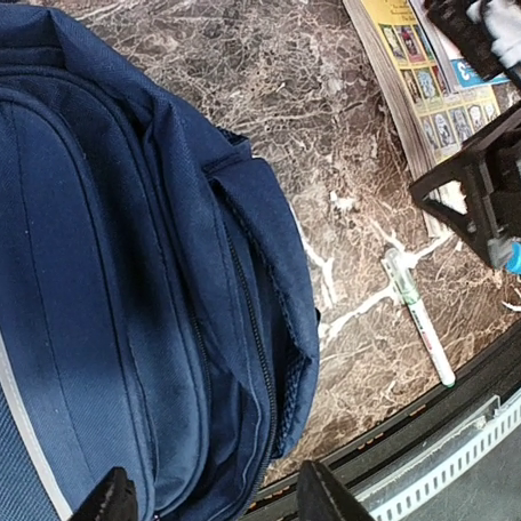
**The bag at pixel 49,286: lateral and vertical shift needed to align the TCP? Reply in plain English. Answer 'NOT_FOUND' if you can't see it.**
Just 6.5 cm left and 2.4 cm up.

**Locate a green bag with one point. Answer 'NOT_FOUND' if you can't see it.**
NOT_FOUND

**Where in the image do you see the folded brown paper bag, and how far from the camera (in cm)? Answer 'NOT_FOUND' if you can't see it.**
NOT_FOUND

